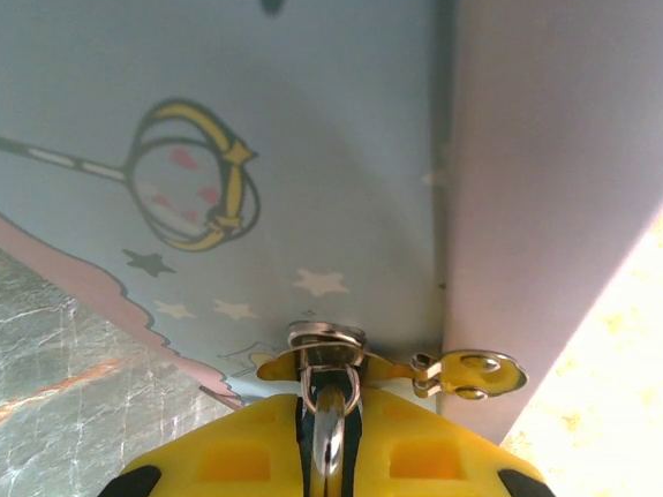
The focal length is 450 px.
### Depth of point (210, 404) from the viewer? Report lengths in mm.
215 millimeters

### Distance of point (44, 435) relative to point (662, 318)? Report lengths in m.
0.676 meters

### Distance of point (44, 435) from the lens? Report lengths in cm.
13.8 centimeters

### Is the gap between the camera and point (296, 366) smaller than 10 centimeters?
yes

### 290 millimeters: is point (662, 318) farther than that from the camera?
yes

